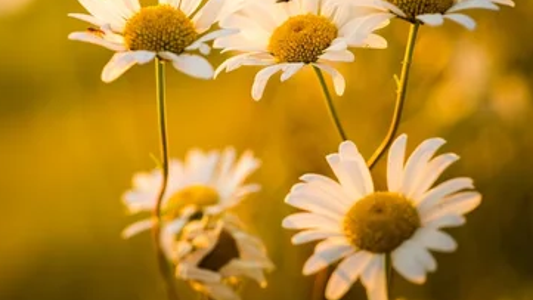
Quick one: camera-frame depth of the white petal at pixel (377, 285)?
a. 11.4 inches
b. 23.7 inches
a. 11.4 inches
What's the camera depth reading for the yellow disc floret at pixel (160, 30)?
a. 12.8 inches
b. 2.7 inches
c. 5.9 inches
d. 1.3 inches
a. 12.8 inches
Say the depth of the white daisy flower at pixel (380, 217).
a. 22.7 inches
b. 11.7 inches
b. 11.7 inches
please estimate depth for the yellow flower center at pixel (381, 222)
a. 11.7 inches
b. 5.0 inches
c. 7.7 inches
a. 11.7 inches
